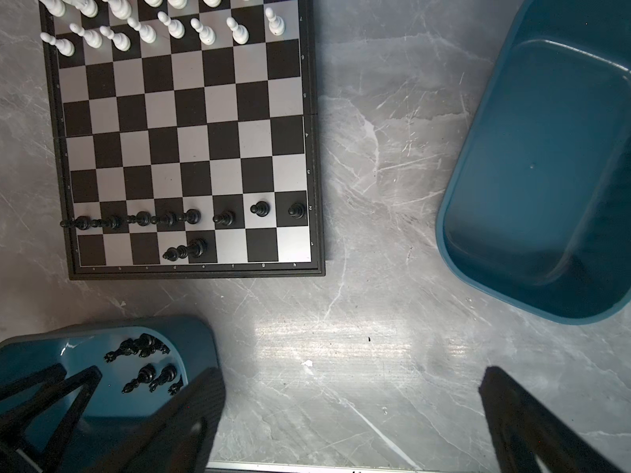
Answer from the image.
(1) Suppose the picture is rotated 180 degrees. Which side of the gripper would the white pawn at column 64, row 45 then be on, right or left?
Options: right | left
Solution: right
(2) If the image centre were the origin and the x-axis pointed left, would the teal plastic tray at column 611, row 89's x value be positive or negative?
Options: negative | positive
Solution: negative
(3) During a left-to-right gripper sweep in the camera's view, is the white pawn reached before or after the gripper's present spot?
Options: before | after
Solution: before
